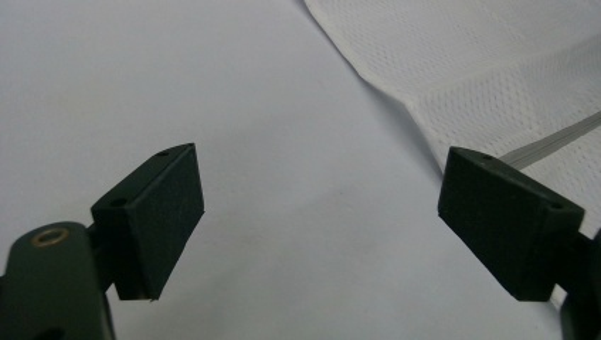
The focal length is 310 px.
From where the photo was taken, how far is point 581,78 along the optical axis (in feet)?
0.916

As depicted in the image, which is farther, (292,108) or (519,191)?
(292,108)

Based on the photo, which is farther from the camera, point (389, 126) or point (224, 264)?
point (389, 126)

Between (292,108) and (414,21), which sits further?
(414,21)

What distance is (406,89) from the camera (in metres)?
0.226

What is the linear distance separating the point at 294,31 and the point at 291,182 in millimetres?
137

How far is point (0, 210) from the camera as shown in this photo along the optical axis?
13.9 cm

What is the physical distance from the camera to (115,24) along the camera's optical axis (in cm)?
21.3

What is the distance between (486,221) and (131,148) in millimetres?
167

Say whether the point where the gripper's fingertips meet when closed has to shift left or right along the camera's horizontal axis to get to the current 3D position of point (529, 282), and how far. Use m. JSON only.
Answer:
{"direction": "right", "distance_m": 0.052}

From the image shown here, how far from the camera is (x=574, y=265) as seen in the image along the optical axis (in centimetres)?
6.9

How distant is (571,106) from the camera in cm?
25.4

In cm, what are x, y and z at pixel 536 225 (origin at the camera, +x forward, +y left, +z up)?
(7.2, -5.6, -1.3)

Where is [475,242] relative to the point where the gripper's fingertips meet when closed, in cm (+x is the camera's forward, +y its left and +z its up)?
(-1.8, -4.7, -2.6)

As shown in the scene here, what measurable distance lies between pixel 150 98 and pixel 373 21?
0.197 meters

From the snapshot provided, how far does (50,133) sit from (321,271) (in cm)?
15.9

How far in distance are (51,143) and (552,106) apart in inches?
13.75

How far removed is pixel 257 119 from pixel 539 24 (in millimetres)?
332

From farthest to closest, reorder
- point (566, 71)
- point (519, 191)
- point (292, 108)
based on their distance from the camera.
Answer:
point (566, 71) > point (292, 108) > point (519, 191)

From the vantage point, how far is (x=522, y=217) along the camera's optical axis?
0.248 feet

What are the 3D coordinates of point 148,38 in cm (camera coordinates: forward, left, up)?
(21.1, 10.5, 9.1)

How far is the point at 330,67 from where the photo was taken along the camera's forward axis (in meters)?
0.229

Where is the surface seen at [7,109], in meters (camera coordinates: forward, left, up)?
(0.164, 0.157, 0.032)

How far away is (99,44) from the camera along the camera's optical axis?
20.0 cm

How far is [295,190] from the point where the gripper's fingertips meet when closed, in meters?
0.064

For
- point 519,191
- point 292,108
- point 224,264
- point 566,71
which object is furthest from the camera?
point 566,71

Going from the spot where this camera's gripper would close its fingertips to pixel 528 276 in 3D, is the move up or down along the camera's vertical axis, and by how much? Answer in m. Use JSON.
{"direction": "down", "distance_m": 0.031}
